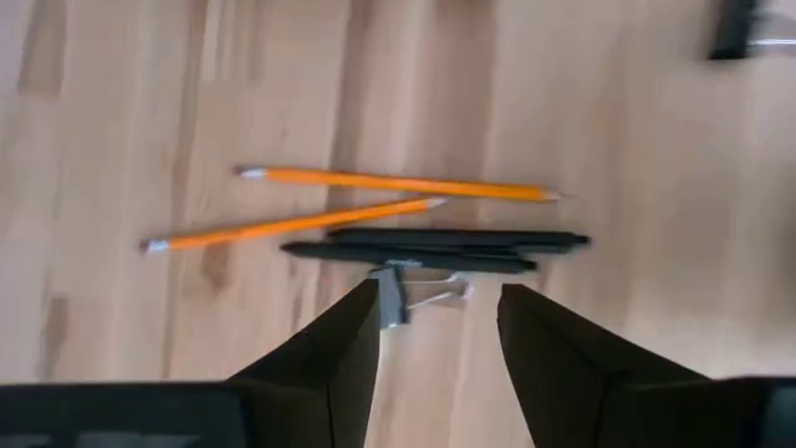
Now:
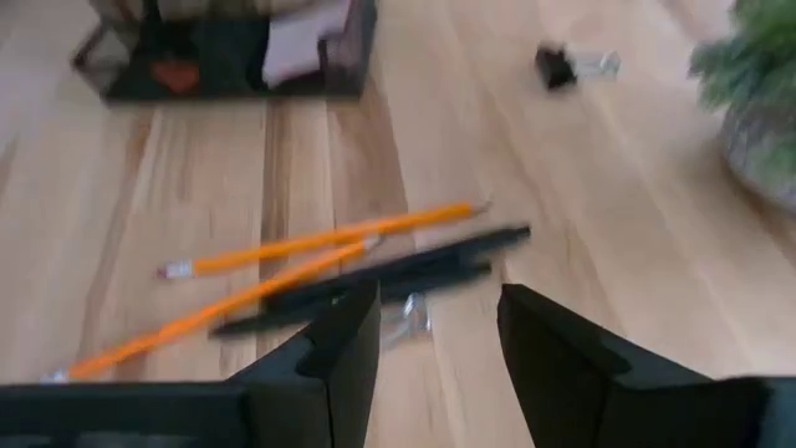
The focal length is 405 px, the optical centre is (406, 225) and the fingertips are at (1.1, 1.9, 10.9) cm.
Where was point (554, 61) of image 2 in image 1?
[730, 33]
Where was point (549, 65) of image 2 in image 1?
[720, 33]
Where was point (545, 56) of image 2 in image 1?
[722, 20]
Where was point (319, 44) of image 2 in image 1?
out of view
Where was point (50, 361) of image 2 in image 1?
[150, 225]
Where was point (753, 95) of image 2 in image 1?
out of view
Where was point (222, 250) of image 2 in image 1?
[292, 161]
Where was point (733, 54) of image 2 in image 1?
out of view
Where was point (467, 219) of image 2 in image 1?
[536, 203]
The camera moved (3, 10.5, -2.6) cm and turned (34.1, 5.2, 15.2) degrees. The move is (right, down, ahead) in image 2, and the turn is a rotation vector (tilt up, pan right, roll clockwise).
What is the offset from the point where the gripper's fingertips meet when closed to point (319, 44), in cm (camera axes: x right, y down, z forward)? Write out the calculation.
Match in image 1: out of view, so can't triangulate
Depth ~ 29.1 cm
Right of the camera = (x - centre x) * depth / focal length = (319 - 406) * 29.1 / 405 = -6.3 cm
Down from the camera = (y - centre y) * depth / focal length = (44 - 225) * 29.1 / 405 = -13.0 cm
Offset = (right, down, depth) - fingertips = (-6.3, -13.0, 29.1) - (1.1, 1.9, 10.9) = (-7.4, -14.9, 18.2) cm
Between the fingers? no
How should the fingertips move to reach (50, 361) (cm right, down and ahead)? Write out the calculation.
Match in image 1: (150, 225)
Lens distortion: small
Without the rotation = (150, 225) rotated by (-34.1, -5.2, -15.2) degrees = (61, 619)
Shift in y = 619 - 361 = 258 px
Pixels from centre = 619 - 225 = 394 px
Depth = (focal length * move down - pixels from centre * move ahead) / shift = (405 * 10.5 - 394 * (-2.6)) / 258 = (4252.5 - (-1024.4)) / 258 = 5276.9 / 258 = 20.5 cm
Right of the camera ~ -18.3 cm
Down from the camera ~ 7.0 cm
Offset = (right, down, depth) - fingertips = (-18.3, 7.0, 20.5) - (1.1, 1.9, 10.9) = (-19.4, 5.1, 9.6) cm
Between the fingers? no
